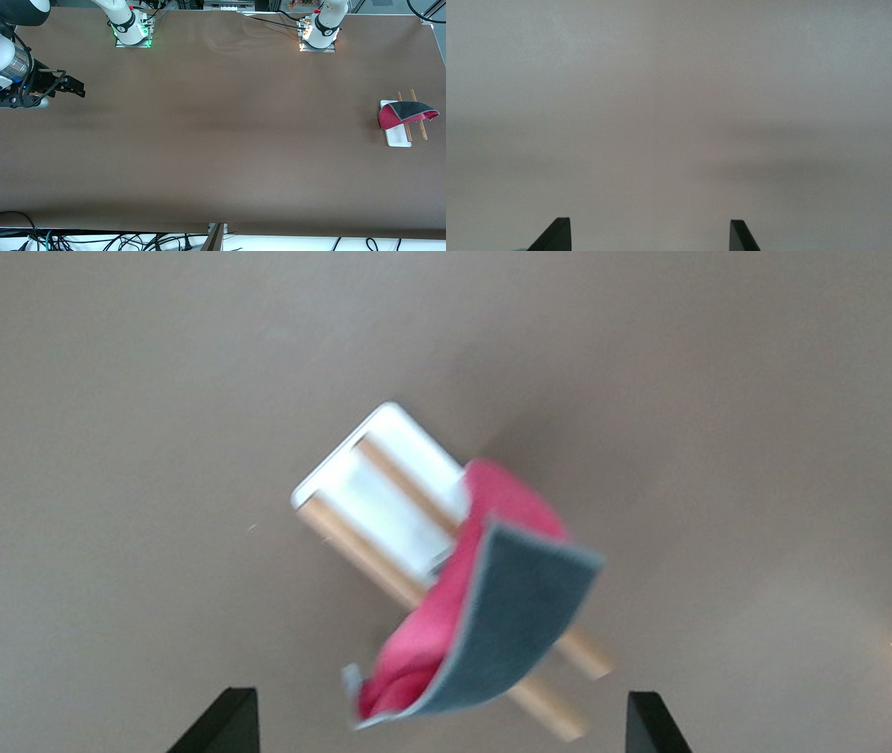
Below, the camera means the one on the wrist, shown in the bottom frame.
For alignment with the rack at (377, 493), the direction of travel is left.
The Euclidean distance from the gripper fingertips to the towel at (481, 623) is 16.1 cm.
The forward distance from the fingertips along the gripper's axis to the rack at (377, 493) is 32.1 cm.
